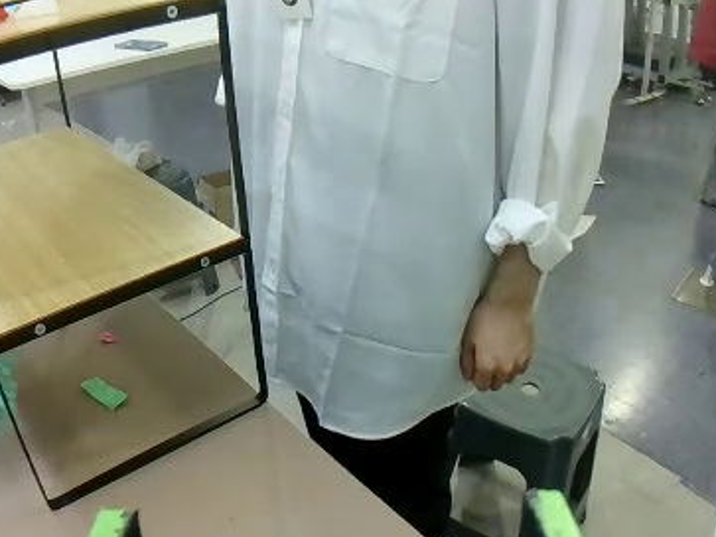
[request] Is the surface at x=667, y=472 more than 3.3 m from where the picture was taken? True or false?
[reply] False
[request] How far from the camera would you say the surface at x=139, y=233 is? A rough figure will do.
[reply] Approximately 0.53 m
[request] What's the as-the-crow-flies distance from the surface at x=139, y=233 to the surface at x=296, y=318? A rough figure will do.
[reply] Approximately 0.28 m
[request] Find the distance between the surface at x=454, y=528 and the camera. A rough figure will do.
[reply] Approximately 1.38 m
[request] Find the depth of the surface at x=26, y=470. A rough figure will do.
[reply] Approximately 0.53 m
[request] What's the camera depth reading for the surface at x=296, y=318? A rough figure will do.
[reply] Approximately 0.78 m
